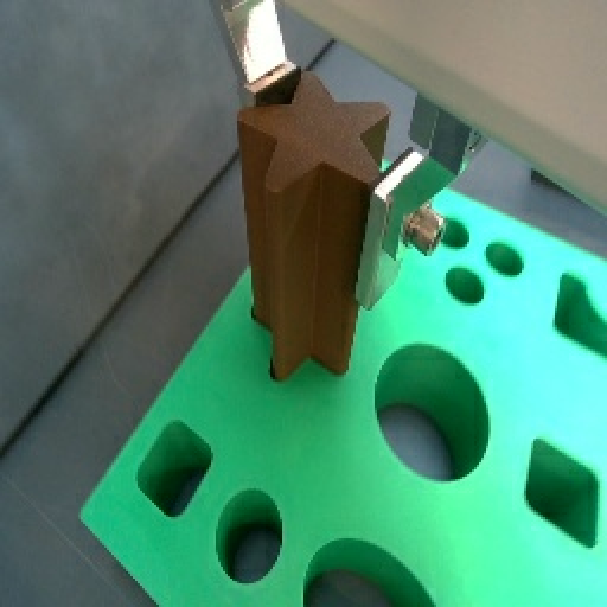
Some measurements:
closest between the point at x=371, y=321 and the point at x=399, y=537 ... the point at x=399, y=537
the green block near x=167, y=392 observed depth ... 17 centimeters
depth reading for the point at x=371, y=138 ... 13 centimeters
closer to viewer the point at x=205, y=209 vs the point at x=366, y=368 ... the point at x=366, y=368
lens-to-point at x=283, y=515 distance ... 15 centimeters
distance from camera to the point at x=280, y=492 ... 15 centimeters
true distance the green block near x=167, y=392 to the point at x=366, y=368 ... 9 centimeters
